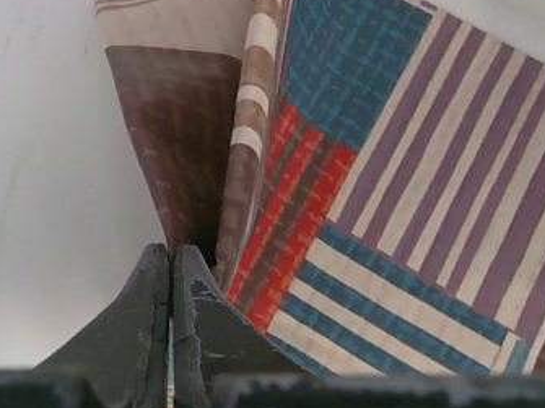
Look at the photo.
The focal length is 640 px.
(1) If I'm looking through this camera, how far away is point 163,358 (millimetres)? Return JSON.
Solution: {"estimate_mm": 85}
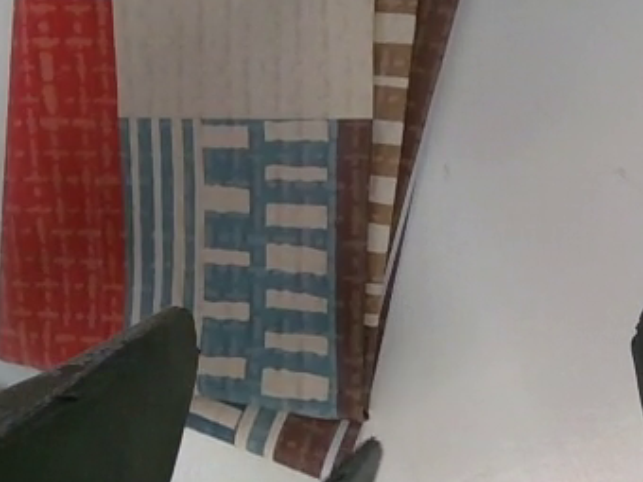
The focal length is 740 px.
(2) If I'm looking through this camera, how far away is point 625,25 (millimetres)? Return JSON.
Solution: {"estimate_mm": 279}
